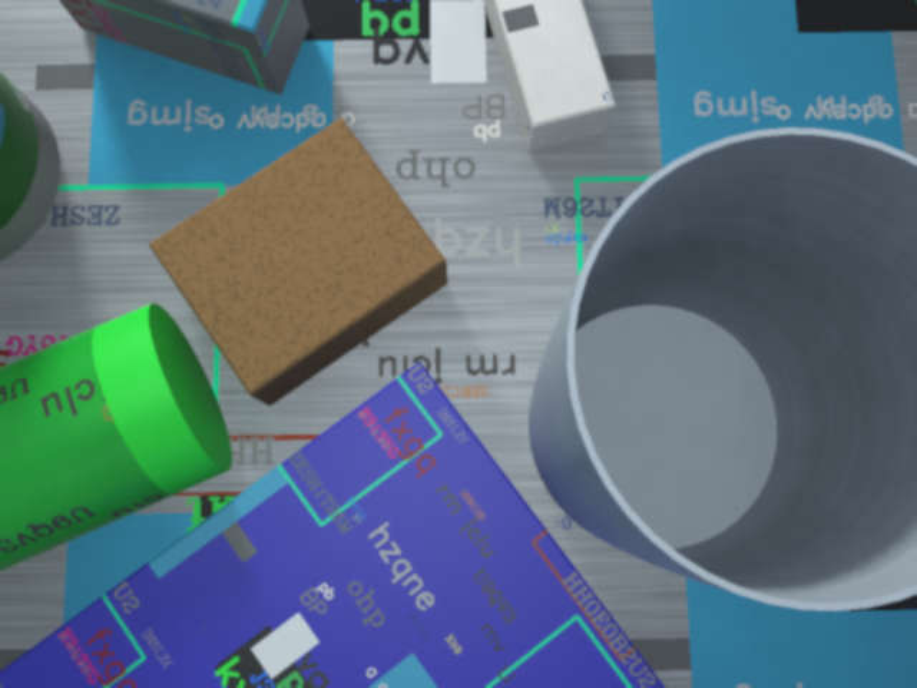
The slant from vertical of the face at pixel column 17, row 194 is 0 degrees.
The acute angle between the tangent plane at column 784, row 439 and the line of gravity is 3 degrees.
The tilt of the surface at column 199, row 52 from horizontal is 90 degrees.
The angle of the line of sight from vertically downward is 10 degrees.
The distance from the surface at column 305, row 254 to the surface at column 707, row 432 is 4.9 in.
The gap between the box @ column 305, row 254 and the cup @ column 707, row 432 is 1.4 in.
